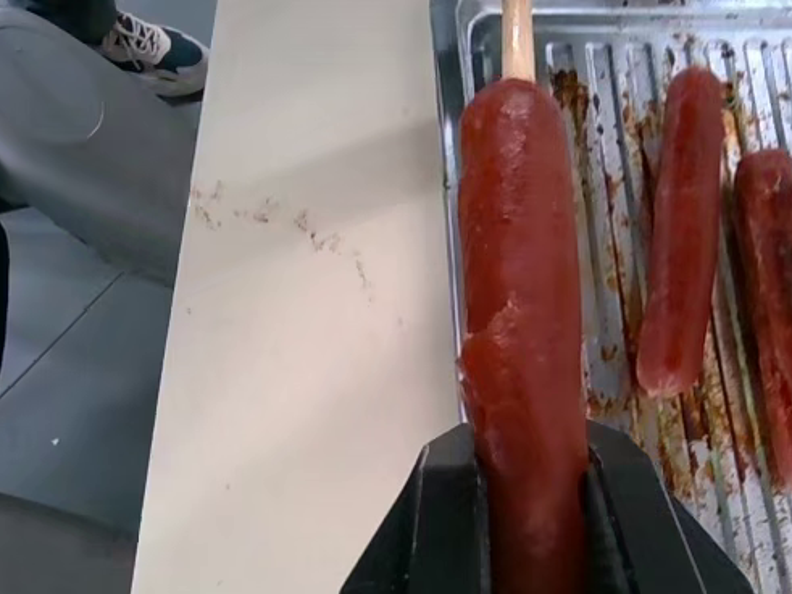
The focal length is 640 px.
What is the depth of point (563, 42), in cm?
19.9
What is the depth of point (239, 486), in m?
0.16
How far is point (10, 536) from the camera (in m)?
0.28
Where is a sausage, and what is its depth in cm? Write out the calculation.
Location: (520, 405)
Opposite edges: (475, 429), (586, 423)
Size in the image = sqrt((586 - 475)**2 + (429 - 423)**2) = 111 px
True size ~ 1.4 cm
Depth = focal length * true size / size in the image = 640 * 1.4 / 111 = 8.1 cm
